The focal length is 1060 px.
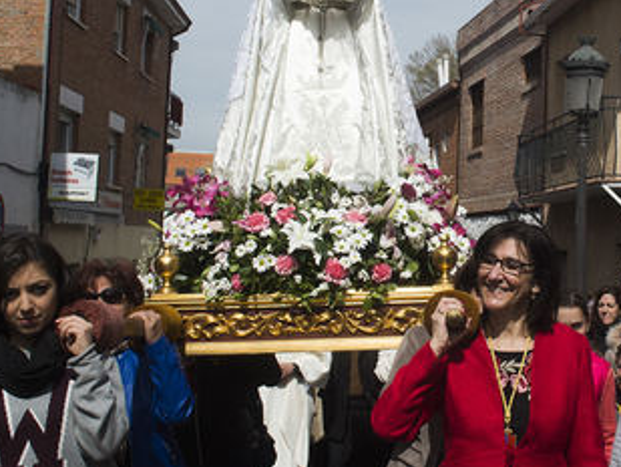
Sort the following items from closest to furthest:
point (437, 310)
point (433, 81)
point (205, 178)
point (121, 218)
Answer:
point (437, 310) < point (205, 178) < point (121, 218) < point (433, 81)

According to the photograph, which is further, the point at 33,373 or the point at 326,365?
the point at 326,365

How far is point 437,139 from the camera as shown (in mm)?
32006

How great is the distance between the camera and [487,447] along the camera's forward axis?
10.4 ft

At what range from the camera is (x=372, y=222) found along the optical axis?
446 centimetres

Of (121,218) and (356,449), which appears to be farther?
(121,218)

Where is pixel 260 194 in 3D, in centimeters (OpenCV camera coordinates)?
(-21, -17, 465)

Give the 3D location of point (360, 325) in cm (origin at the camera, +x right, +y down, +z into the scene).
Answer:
(20, 36, 423)

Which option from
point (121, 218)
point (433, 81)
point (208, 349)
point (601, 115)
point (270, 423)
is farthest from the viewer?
point (433, 81)

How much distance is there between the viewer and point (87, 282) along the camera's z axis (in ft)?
14.1

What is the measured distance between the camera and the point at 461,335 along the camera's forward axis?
10.5ft

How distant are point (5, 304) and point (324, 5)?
2.92m

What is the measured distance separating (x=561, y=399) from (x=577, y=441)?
0.17 meters

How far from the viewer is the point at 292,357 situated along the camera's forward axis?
667 centimetres

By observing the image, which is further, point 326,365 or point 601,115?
point 601,115

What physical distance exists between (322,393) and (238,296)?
4.02 meters

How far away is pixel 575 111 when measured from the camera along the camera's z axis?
33.6ft

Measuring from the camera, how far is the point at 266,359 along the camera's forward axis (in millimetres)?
5001

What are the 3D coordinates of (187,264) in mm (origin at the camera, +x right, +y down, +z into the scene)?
(-496, 125, 4517)

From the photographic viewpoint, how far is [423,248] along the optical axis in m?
4.50

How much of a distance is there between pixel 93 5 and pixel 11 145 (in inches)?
194

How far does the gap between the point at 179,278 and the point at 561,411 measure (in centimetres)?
184

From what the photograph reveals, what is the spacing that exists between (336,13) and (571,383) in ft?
10.2
